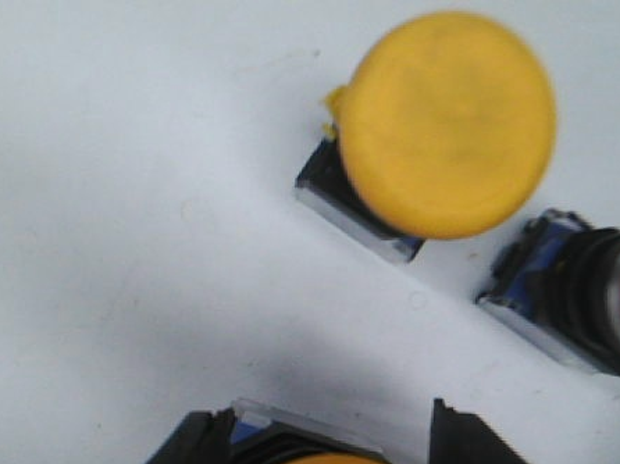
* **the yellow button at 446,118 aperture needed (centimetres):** 4
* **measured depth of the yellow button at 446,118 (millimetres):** 116
